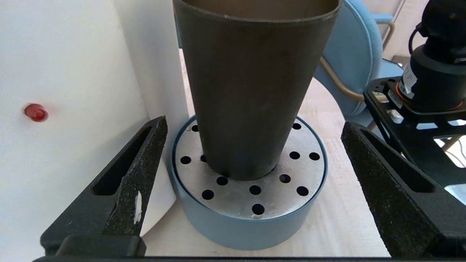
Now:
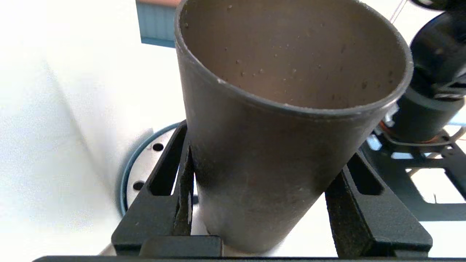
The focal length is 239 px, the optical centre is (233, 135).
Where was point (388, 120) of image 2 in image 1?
[407, 93]
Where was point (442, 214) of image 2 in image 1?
out of view
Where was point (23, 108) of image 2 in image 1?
[109, 82]
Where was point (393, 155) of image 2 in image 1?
[417, 127]
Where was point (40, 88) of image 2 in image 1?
[119, 66]
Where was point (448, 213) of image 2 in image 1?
out of view
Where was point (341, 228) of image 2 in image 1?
on the gripper
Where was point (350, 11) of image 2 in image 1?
out of view
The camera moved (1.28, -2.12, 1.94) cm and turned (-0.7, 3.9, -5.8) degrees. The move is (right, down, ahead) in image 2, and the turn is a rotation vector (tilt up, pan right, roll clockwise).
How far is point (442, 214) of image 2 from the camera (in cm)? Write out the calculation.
In image 1: out of view, so can't triangulate
Estimated depth ~ 28.1 cm
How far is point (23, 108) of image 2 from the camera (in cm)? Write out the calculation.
In image 1: (109, 82)
Lens distortion: small
Without the rotation = (109, 82) rotated by (0.7, -3.9, 5.8) degrees = (94, 63)
Parallax in x = 94 - 23 = 71 px
Pixels from centre = 94 - 233 = -139 px
Depth = (focal length * move right - pixels from centre * move ahead) / parallax = (239 * 1.28 - (-139) * 1.94) / 71 = (305.92 - (-269.66)) / 71 = 575.58 / 71 = 8.1 cm
